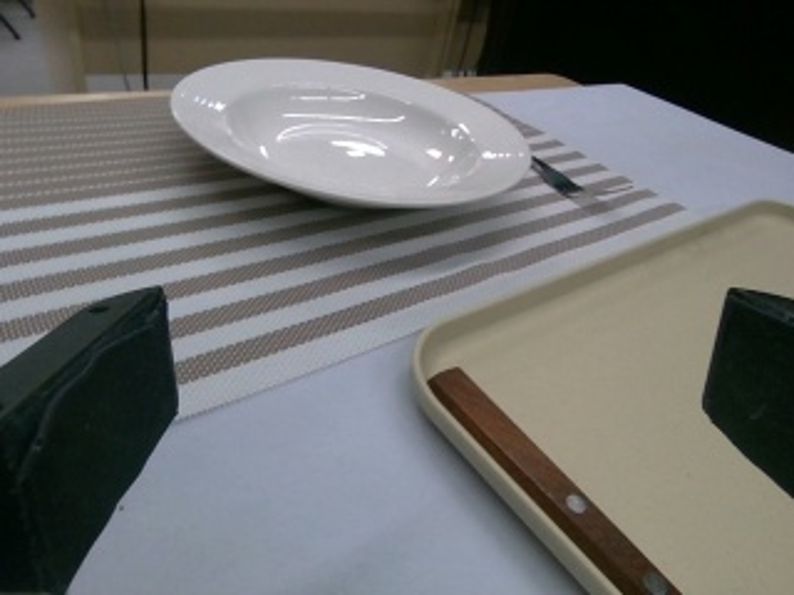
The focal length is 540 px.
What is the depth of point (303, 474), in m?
0.169
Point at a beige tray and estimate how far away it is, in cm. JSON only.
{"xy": [584, 353], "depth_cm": 23.6}
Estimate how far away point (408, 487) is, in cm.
17.1
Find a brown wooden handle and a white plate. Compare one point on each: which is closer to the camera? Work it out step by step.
Brown wooden handle: pixel (527, 464), depth: about 16.9 cm
White plate: pixel (351, 132), depth: about 37.4 cm
Compare the depths: 16.9 < 37.4
Closer to the camera: brown wooden handle
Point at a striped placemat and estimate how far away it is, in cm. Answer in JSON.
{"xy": [50, 207], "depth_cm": 25.7}
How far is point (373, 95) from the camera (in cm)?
39.2
